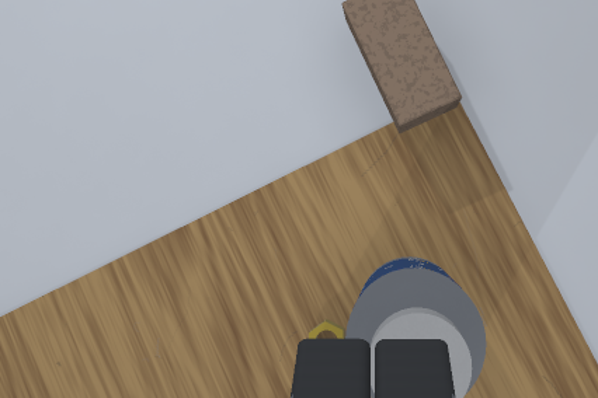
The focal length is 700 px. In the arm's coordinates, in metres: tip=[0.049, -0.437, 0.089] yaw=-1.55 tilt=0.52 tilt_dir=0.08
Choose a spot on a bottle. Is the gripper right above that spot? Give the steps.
Bottle: pixel (420, 321)
Spot straight below the gripper: (384, 299)
Error right in the image ≈ 0.011 m
Error up in the image ≈ -0.003 m
Image right, in the arm's axes = (cos(yaw), sin(yaw)) = (cos(-1.55), sin(-1.55)) = (0.021, -1.000)
Image up, in the arm's axes = (-sin(yaw), cos(yaw)) = (1.000, 0.021)
Move = error right * image right + error up * image up = 0.011 * (0.021, -1.000) + (-0.003) * (1.000, 0.021) = (-0.003, -0.011) m
Goal = tip + move = (0.049, -0.437) + (-0.003, -0.011) = (0.046, -0.448) m
Distance to move = sqrt((-0.003)^2 + (-0.011)^2) = 0.011 m
Lined up (within 0.02 m)? 0.011 < 0.02, so yes
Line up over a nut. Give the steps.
Nut: pixel (327, 327)
Spot straight below the gripper: (384, 299)
Error right in the image ≈ -0.028 m
Error up in the image ≈ -0.023 m
Image right, in the arm's axes = (cos(yaw), sin(yaw)) = (cos(-1.55), sin(-1.55)) = (0.021, -1.000)
Image up, in the arm's axes = (-sin(yaw), cos(yaw)) = (1.000, 0.021)
Move = error right * image right + error up * image up = -0.028 * (0.021, -1.000) + (-0.023) * (1.000, 0.021) = (-0.024, 0.028) m
Goal = tip + move = (0.049, -0.437) + (-0.024, 0.028) = (0.025, -0.409) m
Distance to move = sqrt((-0.024)^2 + 0.028^2) = 0.037 m
Lined up before moving (within 0.02 m)? 0.037 >= 0.02, so no
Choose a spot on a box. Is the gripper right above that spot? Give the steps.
Box: pixel (402, 53)
Spot straight below the gripper: (384, 299)
Error right in the image ≈ 0.007 m
Error up in the image ≈ 0.101 m
Image right, in the arm's axes = (cos(yaw), sin(yaw)) = (cos(-1.55), sin(-1.55)) = (0.021, -1.000)
Image up, in the arm's axes = (-sin(yaw), cos(yaw)) = (1.000, 0.021)
Move = error right * image right + error up * image up = 0.007 * (0.021, -1.000) + 0.101 * (1.000, 0.021) = (0.101, -0.005) m
Goal = tip + move = (0.049, -0.437) + (0.101, -0.005) = (0.150, -0.442) m
Distance to move = sqrt(0.101^2 + (-0.005)^2) = 0.101 m
Lined up (within 0.02 m)? 0.101 >= 0.02, so no
